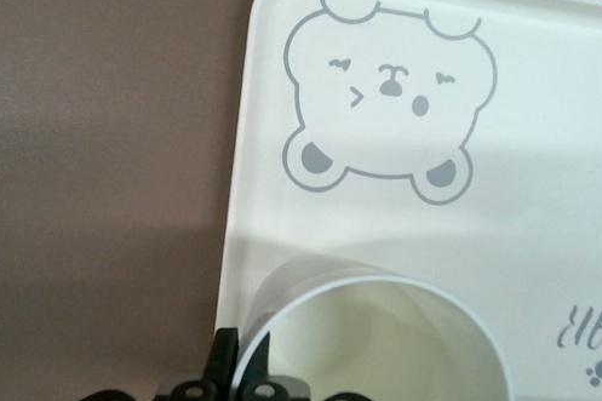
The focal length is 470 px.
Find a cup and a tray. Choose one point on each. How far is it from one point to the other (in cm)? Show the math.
Cup: pixel (351, 326), depth ≈ 21.0 cm
Tray: pixel (445, 130), depth ≈ 22.5 cm
Offset in the image plane ≈ 10.2 cm
Depth offset = 22.5 − 21.0 = 1.5 cm
Total distance = √(offset in the image plane² + depth offset²) = √(10.2² + 1.5²) = 10.3 cm
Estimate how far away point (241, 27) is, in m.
0.213
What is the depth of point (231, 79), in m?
0.215
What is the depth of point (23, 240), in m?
0.212
